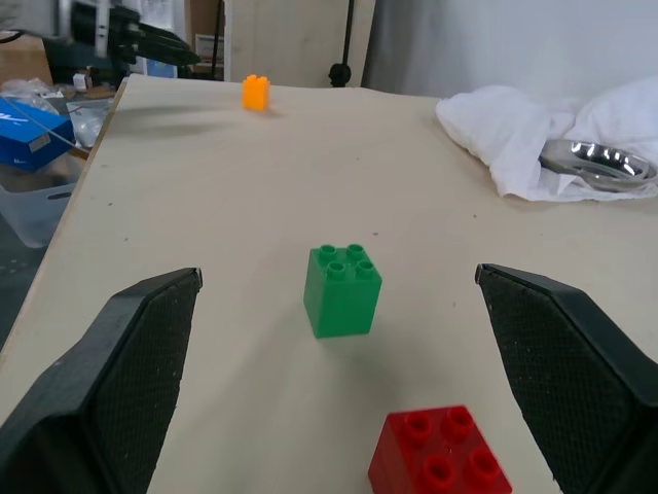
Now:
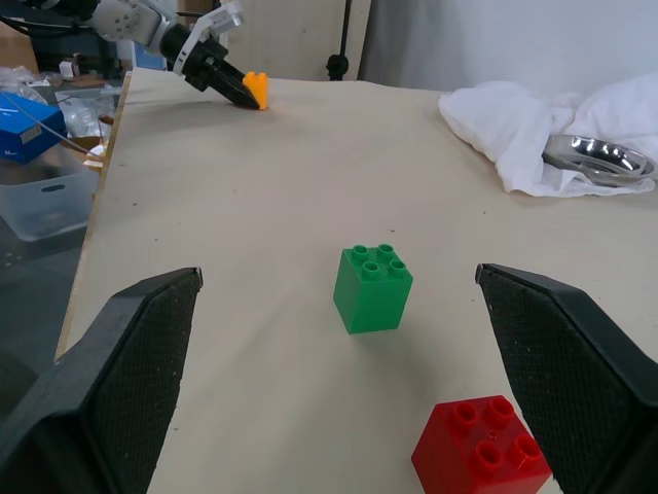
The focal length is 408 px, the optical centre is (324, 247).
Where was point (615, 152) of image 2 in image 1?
[616, 157]
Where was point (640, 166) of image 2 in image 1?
[642, 170]
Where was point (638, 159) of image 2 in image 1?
[641, 163]
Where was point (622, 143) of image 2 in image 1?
[624, 148]
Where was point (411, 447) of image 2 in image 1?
[368, 459]
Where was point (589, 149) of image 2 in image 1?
[590, 154]
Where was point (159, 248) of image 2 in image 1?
[129, 249]
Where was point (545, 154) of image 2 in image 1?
[543, 159]
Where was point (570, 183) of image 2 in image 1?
[567, 188]
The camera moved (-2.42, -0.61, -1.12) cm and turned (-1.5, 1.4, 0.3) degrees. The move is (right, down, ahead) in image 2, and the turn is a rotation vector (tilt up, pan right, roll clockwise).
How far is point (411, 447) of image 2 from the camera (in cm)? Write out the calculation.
Match in image 1: (368, 459)
Lens distortion: small
Corrected for the turn = (368, 459) rotated by (1.5, -1.4, -0.3) degrees = (358, 445)
Parallax in x = 358 - 411 = -53 px
Pixels from centre = 358 - 324 = 34 px
Depth = (focal length * move right - pixels from centre * move ahead) / parallax = (408 * (-2.42) - 34 * (-1.12)) / (-53) = (-987.36 - (-38.08)) / (-53) = -949.28 / (-53) = 17.9 cm
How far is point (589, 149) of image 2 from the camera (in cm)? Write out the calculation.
Match in image 1: (590, 154)
Lens distortion: small
Corrected for the turn = (590, 154) rotated by (1.5, -1.4, -0.3) degrees = (577, 143)
Parallax in x = 577 - 589 = -12 px
Pixels from centre = 577 - 324 = 253 px
Depth = (focal length * move right - pixels from centre * move ahead) / parallax = (408 * (-2.42) - 253 * (-1.12)) / (-12) = (-987.36 - (-283.36)) / (-12) = -704 / (-12) = 58.7 cm
